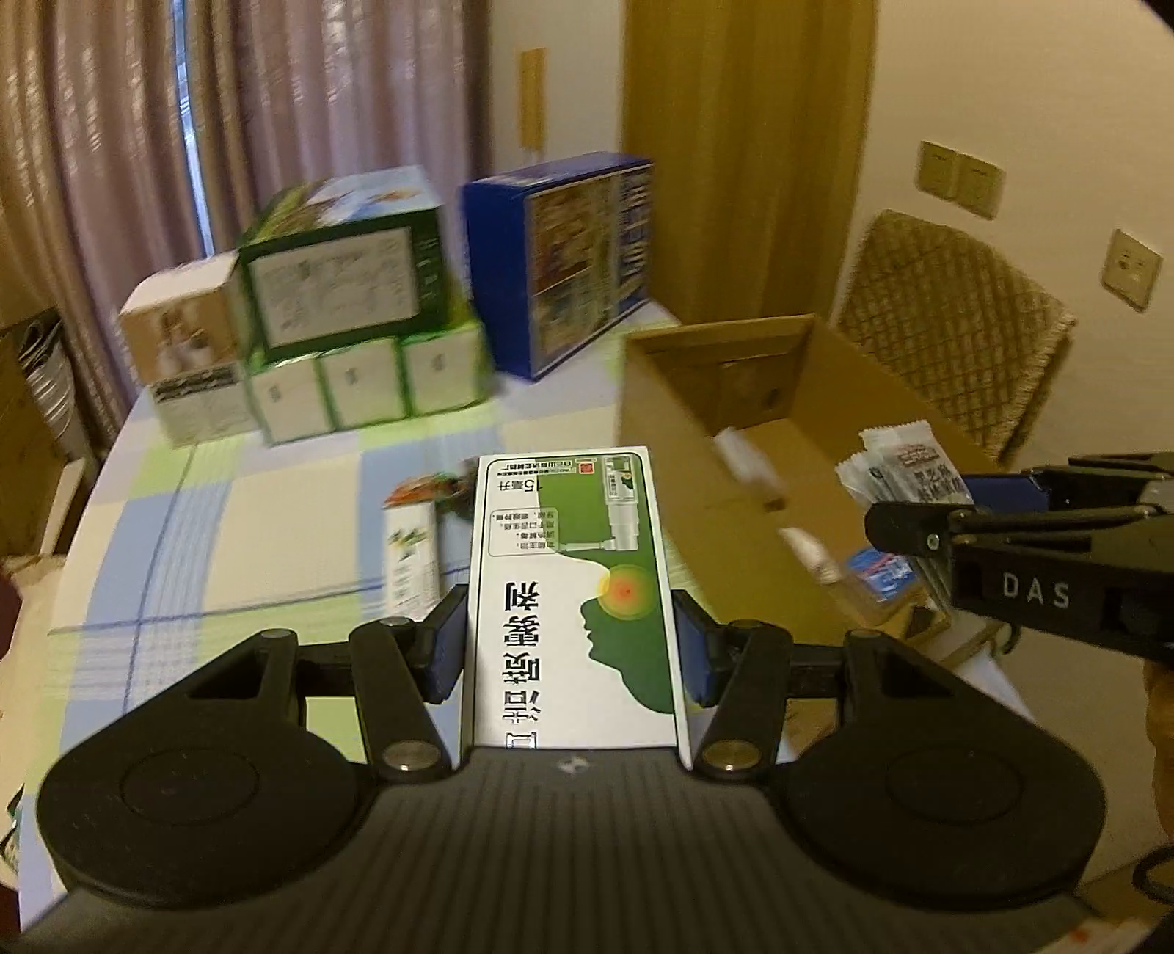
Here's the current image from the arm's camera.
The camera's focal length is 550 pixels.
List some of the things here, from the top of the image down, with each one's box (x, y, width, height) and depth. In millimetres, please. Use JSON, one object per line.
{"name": "beige curtain", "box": [624, 0, 250, 321], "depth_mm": 704}
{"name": "beige curtain", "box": [187, 0, 299, 261], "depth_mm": 1026}
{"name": "wall switch", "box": [916, 141, 42, 59], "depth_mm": 663}
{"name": "blue box", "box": [462, 153, 190, 226], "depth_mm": 570}
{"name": "wall switch", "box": [955, 155, 50, 64], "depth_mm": 609}
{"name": "dark green box", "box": [239, 167, 209, 195], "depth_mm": 450}
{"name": "beige white box", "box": [120, 252, 136, 193], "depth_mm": 453}
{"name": "open cardboard box", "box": [619, 316, 378, 328], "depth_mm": 547}
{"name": "small white green box", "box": [319, 339, 87, 90], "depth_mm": 535}
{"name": "small white green box", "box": [462, 448, 230, 320], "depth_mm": 132}

